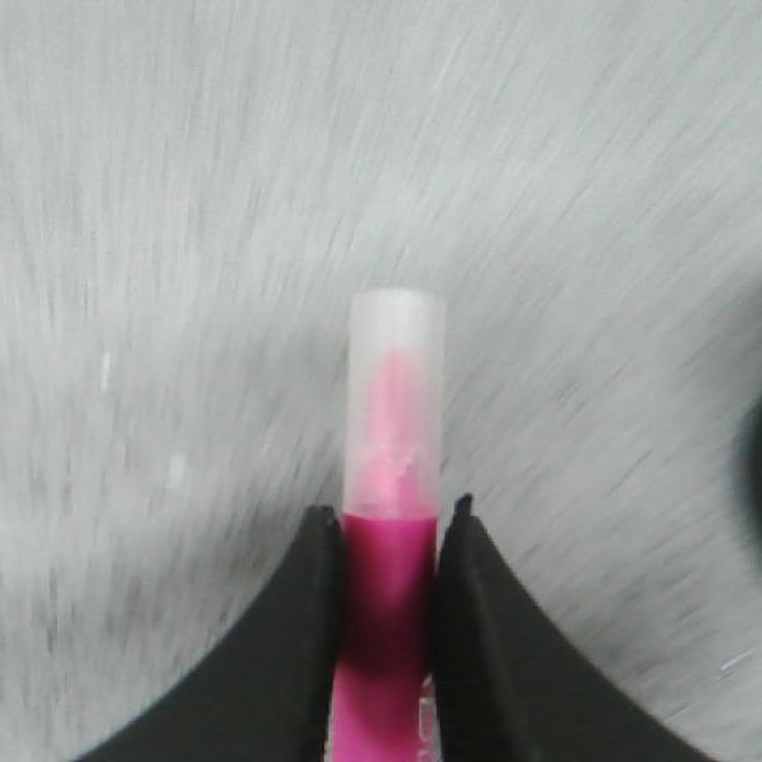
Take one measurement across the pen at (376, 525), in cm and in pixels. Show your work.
Real size ≈ 1.3 cm
Endpoints: (341, 524), (435, 528)
Size in the image = √((435 − 341)² + (528 − 524)²) = 94 px
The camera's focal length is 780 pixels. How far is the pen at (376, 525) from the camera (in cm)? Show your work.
Depth = focal length × real size / size in the image = 780 × 1.3 / 94 = 10.8 cm
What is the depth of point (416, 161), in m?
0.260
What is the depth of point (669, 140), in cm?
26.4
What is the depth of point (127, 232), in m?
0.249
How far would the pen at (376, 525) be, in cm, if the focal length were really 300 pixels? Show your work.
Depth = focal length × real size / size in the image = 300 × 1.3 / 94 = 4.1 cm
